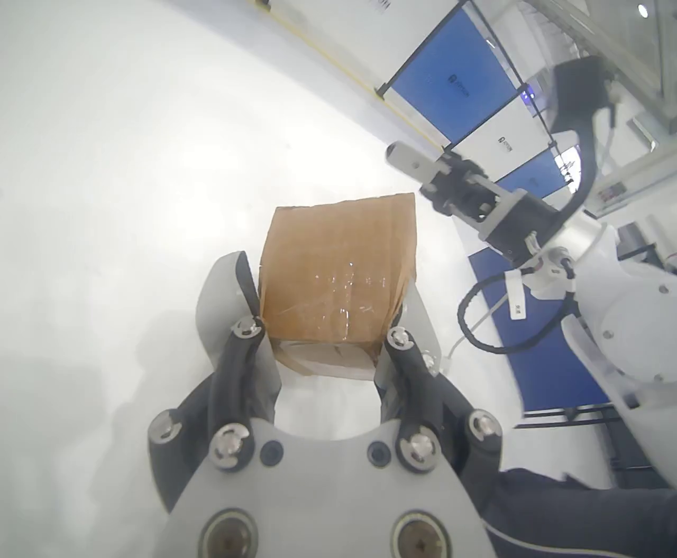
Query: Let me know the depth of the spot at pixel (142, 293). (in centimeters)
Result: 16.9 centimeters.
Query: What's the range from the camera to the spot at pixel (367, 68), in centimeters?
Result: 268.2 centimeters.
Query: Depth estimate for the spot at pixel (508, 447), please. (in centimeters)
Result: 142.5 centimeters.
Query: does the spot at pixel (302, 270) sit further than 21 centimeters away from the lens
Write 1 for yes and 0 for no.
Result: 0
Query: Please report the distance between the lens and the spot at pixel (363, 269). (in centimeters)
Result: 11.4 centimeters.
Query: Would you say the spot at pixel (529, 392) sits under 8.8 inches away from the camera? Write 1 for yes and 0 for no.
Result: 0
